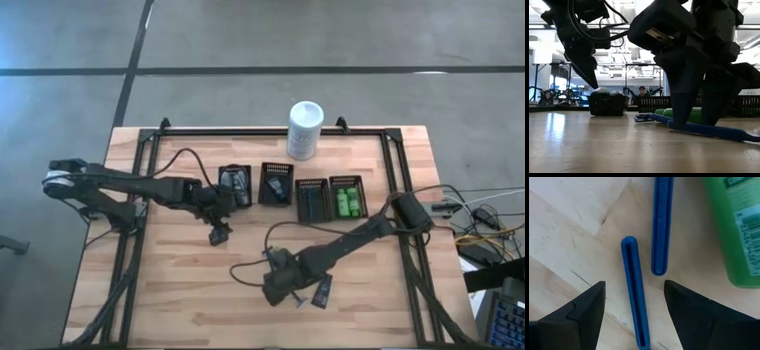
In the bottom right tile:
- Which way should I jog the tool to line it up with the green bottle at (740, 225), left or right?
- Right.
